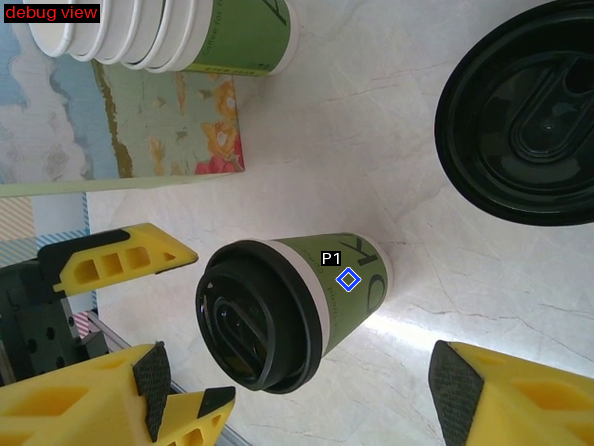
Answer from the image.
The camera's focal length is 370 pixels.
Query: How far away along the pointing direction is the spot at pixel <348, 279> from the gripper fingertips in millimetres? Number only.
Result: 109
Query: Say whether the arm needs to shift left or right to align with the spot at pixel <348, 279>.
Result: right
